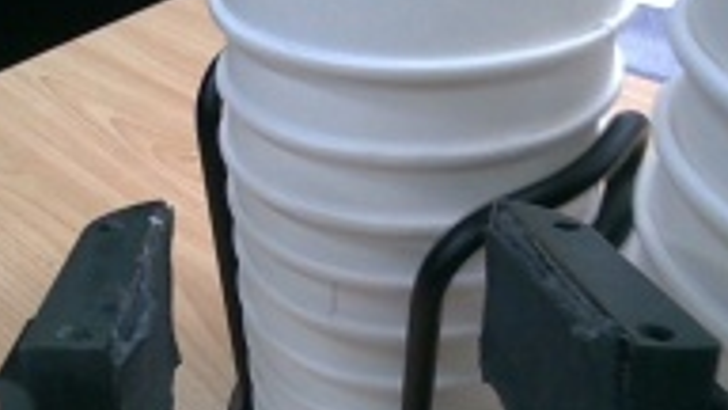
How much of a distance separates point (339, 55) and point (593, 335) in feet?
0.28

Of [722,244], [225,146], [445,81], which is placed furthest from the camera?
[225,146]

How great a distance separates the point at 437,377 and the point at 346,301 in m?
0.03

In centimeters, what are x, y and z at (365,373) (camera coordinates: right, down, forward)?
(0.0, 3.8, 18.7)

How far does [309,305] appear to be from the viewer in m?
0.18

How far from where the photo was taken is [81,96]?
1.459 ft

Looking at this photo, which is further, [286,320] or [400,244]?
[286,320]

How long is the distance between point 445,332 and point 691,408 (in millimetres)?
101

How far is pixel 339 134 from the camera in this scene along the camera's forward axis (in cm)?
15.5

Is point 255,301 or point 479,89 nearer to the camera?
point 479,89

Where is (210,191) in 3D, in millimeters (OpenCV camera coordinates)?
(-40, -3, 213)

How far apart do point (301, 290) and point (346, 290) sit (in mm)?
13

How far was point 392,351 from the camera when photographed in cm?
18.1

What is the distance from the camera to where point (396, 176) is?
0.16 meters

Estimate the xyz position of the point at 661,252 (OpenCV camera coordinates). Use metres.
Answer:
(0.034, 0.005, 0.099)

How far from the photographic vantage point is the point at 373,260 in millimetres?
168

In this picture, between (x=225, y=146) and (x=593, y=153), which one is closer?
(x=593, y=153)

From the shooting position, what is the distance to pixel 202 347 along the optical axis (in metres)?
0.30

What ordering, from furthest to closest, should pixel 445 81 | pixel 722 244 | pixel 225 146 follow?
pixel 225 146
pixel 445 81
pixel 722 244

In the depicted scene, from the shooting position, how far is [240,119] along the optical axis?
171 millimetres

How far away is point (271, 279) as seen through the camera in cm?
18.8
